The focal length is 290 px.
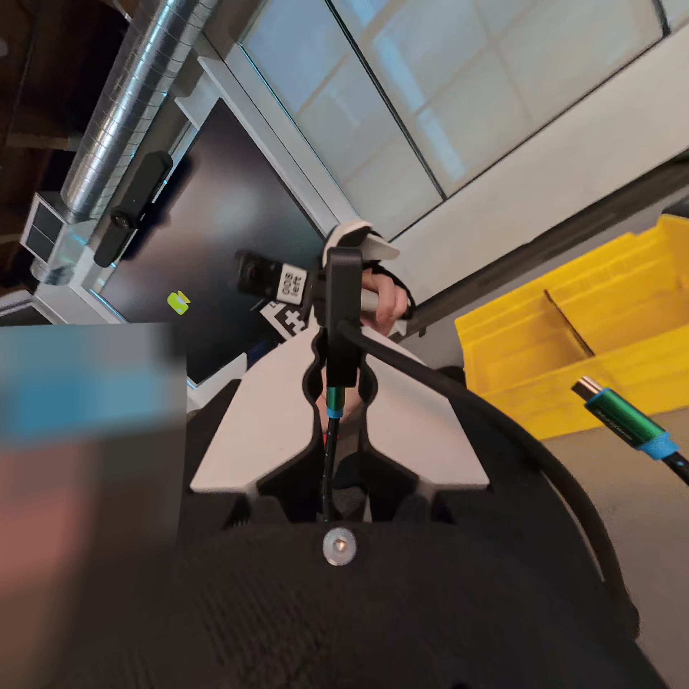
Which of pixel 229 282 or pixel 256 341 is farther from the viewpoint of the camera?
pixel 256 341

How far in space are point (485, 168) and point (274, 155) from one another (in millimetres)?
1776

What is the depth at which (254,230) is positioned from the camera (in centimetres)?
155.6

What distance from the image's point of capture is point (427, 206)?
266.9 centimetres

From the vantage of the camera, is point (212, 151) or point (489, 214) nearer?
point (212, 151)

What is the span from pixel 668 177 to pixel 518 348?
2692 mm

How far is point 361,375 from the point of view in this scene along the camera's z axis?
0.336 ft

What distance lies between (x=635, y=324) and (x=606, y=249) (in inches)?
4.22

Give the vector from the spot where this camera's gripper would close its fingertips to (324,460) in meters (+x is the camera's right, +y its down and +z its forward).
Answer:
(-0.009, 0.069, 0.010)

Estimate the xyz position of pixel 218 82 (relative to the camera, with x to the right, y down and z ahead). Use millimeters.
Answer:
(-952, -1974, 2177)

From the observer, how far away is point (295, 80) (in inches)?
96.56

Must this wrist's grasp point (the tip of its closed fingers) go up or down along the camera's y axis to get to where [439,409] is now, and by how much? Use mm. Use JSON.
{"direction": "down", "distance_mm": 26}

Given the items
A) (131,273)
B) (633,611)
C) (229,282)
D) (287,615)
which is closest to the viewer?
(287,615)

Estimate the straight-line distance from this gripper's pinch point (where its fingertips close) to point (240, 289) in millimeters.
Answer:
191

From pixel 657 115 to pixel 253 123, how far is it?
9.641 feet

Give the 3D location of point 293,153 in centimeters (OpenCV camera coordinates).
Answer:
(-47.6, -176.9, 267.0)

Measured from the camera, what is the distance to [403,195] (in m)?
2.677

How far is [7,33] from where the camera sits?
1911 mm

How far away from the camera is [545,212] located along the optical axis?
7.912ft

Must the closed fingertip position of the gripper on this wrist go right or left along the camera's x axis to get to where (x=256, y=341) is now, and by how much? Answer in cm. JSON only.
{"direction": "left", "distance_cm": 59.8}

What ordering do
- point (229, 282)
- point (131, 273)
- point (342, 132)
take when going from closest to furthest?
point (229, 282) < point (131, 273) < point (342, 132)

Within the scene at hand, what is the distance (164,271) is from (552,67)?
3040 mm

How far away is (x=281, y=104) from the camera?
8.245ft

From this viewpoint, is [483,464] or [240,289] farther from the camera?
[240,289]

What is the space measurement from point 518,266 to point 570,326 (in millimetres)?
2407

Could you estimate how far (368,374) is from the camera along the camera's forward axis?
0.324 feet

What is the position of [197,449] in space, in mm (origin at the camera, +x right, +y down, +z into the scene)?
(-37, 26, 72)
